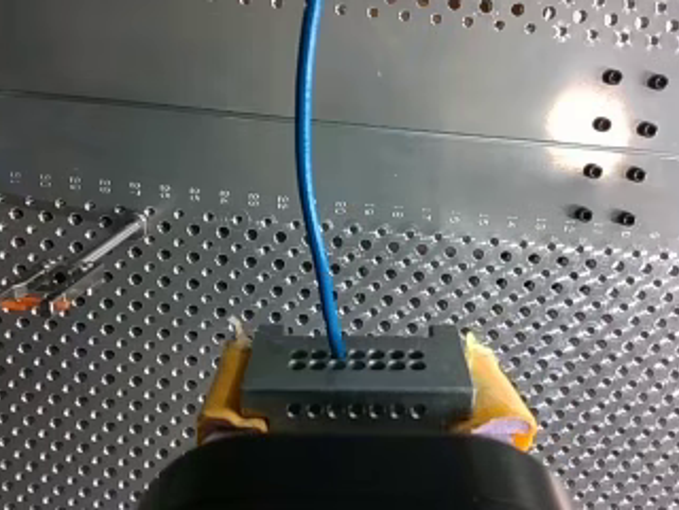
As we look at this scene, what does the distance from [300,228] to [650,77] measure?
0.818 ft

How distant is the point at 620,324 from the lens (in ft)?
1.520

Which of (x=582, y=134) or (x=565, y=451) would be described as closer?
(x=582, y=134)

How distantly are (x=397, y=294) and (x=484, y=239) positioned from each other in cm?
7.3

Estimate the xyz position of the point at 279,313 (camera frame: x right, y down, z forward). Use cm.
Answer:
(-4.4, 4.3, 46.6)

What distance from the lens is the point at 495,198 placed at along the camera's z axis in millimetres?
438

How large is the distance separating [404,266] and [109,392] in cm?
23.9

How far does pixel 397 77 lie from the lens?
416mm

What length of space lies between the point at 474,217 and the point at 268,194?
0.143 meters

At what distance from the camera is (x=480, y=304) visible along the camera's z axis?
46.0 cm

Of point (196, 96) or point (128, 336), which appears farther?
point (128, 336)

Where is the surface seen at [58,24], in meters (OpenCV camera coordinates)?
(-0.176, -0.144, 0.408)

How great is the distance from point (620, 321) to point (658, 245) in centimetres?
6.1

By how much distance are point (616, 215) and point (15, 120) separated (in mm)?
407

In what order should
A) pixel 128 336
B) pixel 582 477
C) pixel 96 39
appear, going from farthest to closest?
pixel 582 477, pixel 128 336, pixel 96 39

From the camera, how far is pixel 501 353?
47.1 cm

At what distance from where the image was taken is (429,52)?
1.351 ft

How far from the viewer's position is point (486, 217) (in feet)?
1.449

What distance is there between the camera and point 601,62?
0.413 m

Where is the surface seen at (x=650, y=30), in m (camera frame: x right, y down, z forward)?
(0.197, -0.142, 0.407)

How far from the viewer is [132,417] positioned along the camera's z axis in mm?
485

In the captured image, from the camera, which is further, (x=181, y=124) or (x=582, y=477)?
(x=582, y=477)

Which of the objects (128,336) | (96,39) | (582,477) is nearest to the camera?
(96,39)
